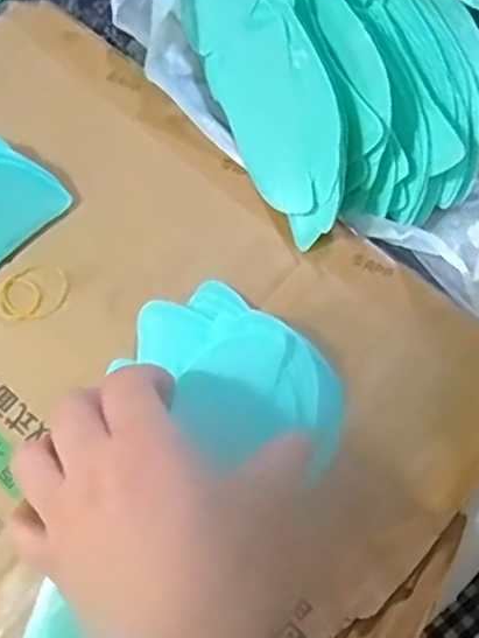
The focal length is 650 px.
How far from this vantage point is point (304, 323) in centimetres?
35.0

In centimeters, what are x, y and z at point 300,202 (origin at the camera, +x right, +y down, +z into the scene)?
(3.4, -6.2, 35.8)

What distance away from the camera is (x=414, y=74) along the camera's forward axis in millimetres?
354

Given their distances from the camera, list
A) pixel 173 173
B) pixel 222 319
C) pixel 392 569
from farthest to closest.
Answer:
pixel 173 173, pixel 222 319, pixel 392 569

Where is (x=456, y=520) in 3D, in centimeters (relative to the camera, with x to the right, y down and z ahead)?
(11.0, 10.3, 31.1)

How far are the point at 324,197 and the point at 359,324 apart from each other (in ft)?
0.227

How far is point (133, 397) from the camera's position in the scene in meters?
0.267

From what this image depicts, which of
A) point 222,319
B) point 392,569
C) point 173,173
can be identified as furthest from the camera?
point 173,173

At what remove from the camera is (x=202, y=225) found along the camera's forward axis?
0.382m

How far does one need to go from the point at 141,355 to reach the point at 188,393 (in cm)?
3.9

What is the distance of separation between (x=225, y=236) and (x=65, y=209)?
93 millimetres

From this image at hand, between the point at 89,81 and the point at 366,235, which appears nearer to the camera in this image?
the point at 366,235

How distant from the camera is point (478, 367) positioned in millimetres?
325

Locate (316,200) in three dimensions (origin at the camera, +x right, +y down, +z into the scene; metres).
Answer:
(0.042, -0.062, 0.350)

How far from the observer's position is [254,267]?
1.205ft

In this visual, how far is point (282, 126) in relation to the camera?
0.363 meters

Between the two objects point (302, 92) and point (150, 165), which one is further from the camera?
point (150, 165)

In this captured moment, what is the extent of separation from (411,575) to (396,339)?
12.1 cm

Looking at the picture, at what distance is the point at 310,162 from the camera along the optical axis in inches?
13.85

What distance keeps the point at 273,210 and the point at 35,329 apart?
0.479 ft

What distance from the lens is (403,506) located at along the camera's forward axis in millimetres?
308

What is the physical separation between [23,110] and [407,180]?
23.7cm

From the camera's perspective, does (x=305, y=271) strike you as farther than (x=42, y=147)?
No
